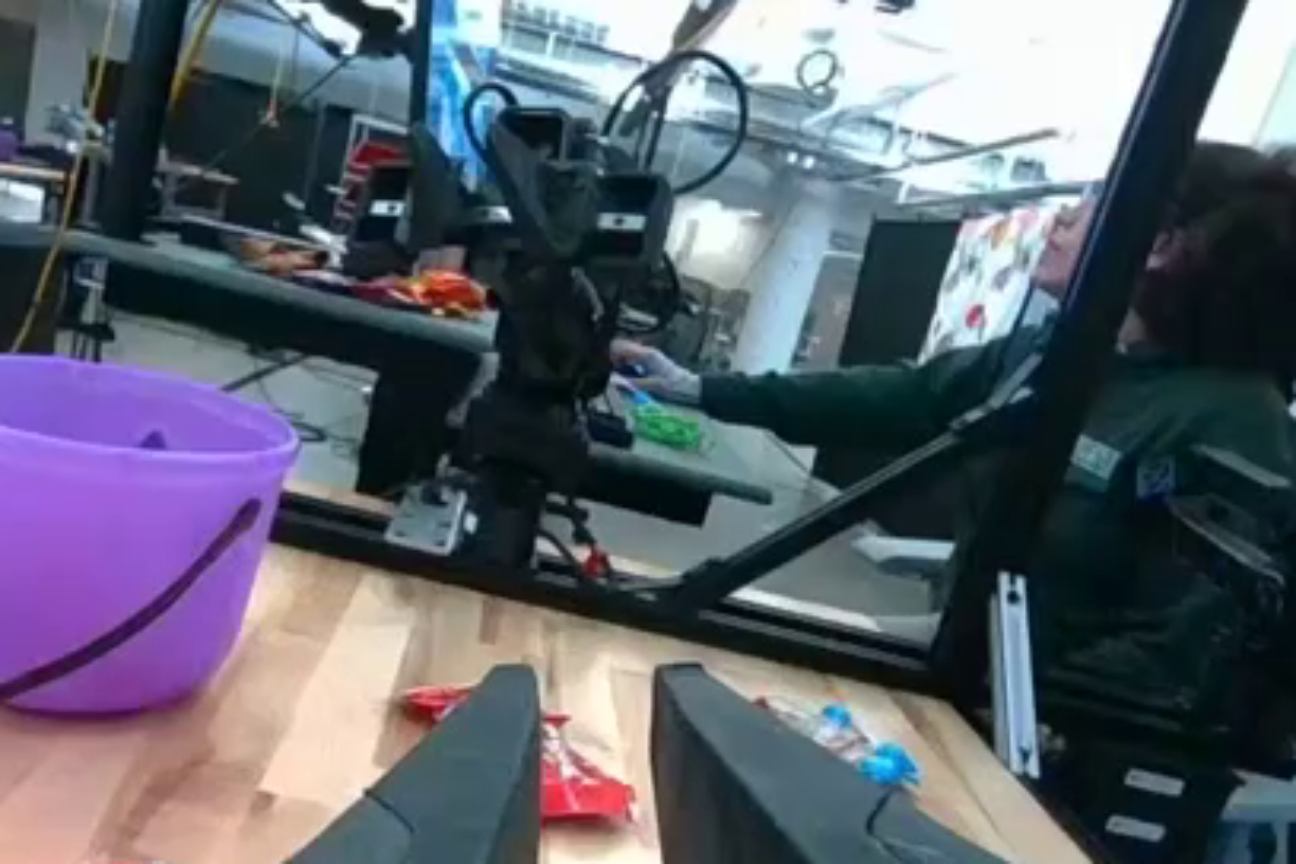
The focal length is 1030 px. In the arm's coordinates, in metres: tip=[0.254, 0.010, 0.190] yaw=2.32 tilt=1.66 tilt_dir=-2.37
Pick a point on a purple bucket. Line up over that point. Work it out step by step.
Purple bucket: at (84, 465)
Going straight down, the gripper lands: below the picture
Error right in the picture ≈ -0.164 m
Error up in the picture ≈ 0.295 m
Picture right, in the arm's axes = (cos(yaw), sin(yaw)) = (cos(2.32), sin(2.32)) = (-0.681, 0.732)
Picture up, in the arm's axes = (-sin(yaw), cos(yaw)) = (-0.732, -0.681)
Move = error right × picture right + error up × picture up = -0.164 × (-0.681, 0.732) + 0.295 × (-0.732, -0.681) = (-0.104, -0.321) m
Goal = tip + move = (0.254, 0.010) + (-0.104, -0.321) = (0.150, -0.311) m
Distance to move = √((-0.104)² + (-0.321)²) = 0.337 m
Already lined up (within 0.02 m)? 0.337 ≥ 0.02, so no
